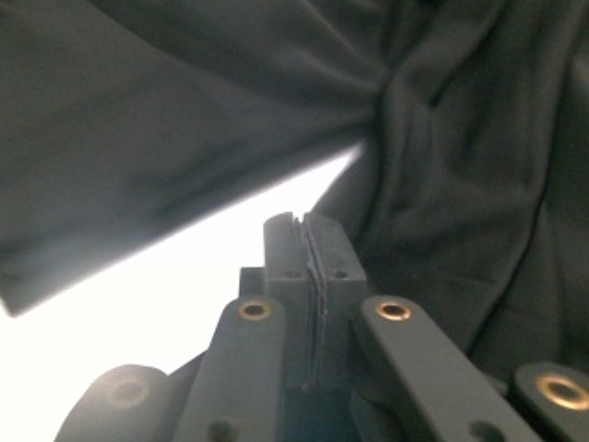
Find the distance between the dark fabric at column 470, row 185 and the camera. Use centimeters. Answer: 12.8
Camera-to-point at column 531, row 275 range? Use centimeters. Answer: 11.1
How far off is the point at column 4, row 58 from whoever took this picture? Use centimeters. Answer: 15.2
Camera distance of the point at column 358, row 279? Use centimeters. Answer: 7.7
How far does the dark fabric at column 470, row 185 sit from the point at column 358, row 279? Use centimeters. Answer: 7.0
